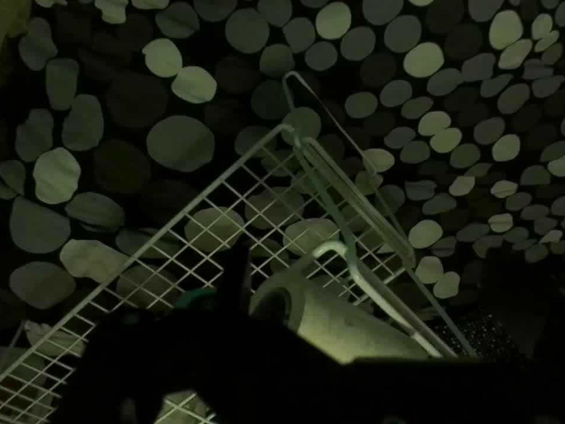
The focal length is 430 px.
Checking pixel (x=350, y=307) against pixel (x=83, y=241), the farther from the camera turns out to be pixel (x=83, y=241).
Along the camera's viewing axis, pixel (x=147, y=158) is 58.2 cm out.
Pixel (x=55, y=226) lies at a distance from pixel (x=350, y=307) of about 53.2 cm.
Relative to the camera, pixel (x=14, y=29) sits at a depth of 51.6 cm.
